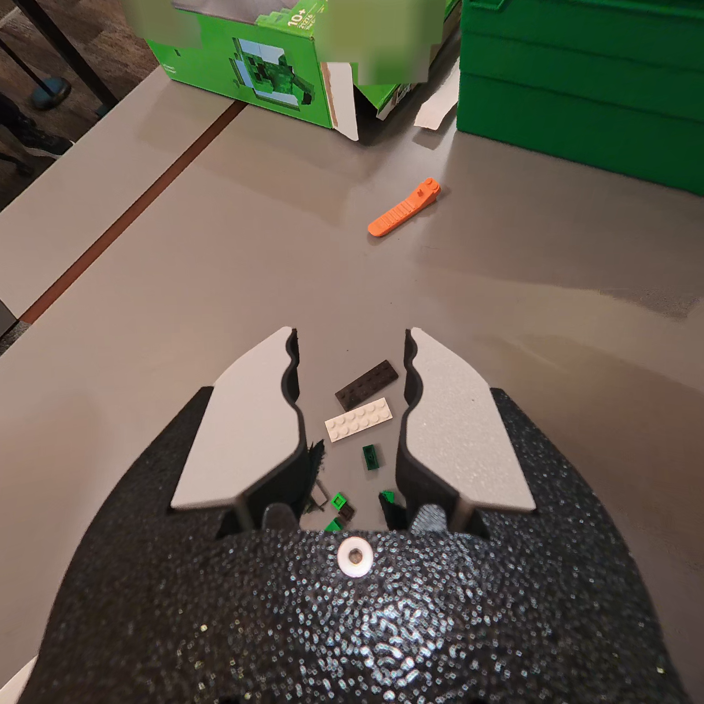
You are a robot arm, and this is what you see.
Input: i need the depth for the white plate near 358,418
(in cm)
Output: 21.8 cm
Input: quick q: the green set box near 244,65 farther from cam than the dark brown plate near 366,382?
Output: yes
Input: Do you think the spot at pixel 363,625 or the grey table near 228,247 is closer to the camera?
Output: the spot at pixel 363,625
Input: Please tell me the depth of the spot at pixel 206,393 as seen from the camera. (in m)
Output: 0.089 m
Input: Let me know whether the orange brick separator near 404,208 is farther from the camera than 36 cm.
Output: no
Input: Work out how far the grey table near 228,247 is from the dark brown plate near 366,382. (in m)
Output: 0.193 m
